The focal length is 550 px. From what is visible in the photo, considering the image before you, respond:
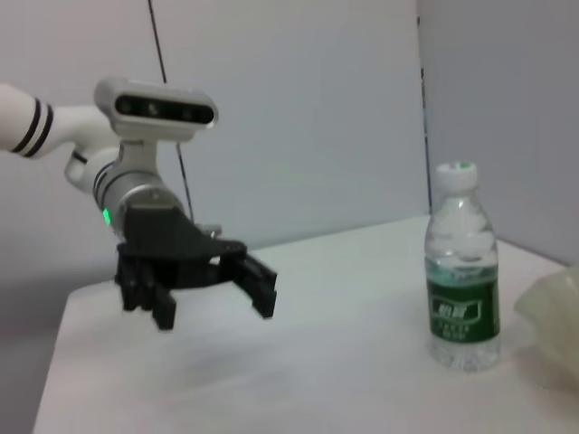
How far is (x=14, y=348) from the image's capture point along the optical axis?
82.1 cm

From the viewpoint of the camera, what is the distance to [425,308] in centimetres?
61.0

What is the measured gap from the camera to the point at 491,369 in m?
0.48

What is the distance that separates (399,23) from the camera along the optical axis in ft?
2.84

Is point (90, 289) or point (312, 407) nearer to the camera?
point (312, 407)

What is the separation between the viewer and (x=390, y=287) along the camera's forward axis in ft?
2.22

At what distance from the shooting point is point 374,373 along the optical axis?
49.6 centimetres

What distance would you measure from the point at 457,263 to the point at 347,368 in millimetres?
144

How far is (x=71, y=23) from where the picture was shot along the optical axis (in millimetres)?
745

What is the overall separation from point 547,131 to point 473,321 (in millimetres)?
313

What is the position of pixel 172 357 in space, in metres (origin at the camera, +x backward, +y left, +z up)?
(-0.570, 0.128, -0.145)

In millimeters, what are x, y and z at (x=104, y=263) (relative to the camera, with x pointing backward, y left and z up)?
(-830, 288, -68)

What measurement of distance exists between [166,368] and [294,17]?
538 millimetres

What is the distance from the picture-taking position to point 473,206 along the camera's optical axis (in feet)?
1.49

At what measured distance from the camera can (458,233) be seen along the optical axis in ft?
1.48

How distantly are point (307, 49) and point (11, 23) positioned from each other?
406 millimetres

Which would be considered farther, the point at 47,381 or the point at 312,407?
the point at 47,381

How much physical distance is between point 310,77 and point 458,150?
253 millimetres

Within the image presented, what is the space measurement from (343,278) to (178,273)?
0.38 meters

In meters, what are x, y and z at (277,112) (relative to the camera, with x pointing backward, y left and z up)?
(-0.847, 0.028, 0.164)

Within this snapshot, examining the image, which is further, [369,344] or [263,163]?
[263,163]

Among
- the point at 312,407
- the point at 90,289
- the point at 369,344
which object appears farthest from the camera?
the point at 90,289

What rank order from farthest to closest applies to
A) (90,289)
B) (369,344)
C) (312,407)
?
(90,289) > (369,344) > (312,407)
